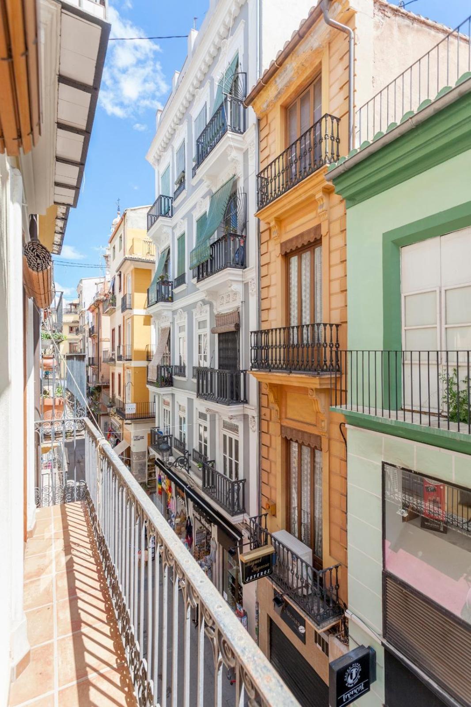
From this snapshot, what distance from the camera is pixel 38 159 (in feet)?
10.8

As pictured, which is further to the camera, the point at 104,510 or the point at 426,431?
the point at 426,431

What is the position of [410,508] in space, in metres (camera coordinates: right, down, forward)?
(2.45, 2.18, 5.04)

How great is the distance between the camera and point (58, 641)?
2.45 metres

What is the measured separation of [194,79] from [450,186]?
11.6 metres

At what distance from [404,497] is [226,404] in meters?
5.32

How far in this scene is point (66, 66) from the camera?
2447mm

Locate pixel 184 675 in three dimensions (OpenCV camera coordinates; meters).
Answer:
(-0.22, 1.41, 1.57)

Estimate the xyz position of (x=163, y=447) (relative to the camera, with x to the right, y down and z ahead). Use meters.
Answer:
(-3.01, 3.96, 15.07)

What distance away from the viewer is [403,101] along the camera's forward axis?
584cm

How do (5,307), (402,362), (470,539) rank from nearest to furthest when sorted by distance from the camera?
(5,307) → (470,539) → (402,362)

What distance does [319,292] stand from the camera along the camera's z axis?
747 cm

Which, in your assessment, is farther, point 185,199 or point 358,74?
point 185,199

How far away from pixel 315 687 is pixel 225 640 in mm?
8272

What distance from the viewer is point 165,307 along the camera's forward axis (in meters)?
15.5

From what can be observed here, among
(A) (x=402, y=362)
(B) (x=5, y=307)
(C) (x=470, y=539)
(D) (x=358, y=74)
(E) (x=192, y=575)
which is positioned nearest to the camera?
(E) (x=192, y=575)

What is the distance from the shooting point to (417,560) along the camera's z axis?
16.3ft

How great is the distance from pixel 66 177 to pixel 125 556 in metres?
3.85

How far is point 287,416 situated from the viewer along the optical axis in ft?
26.5

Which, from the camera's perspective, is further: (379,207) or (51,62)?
(379,207)

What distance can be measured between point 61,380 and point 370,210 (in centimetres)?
657

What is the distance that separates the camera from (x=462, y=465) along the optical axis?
438cm

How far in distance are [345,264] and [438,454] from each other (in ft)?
11.6
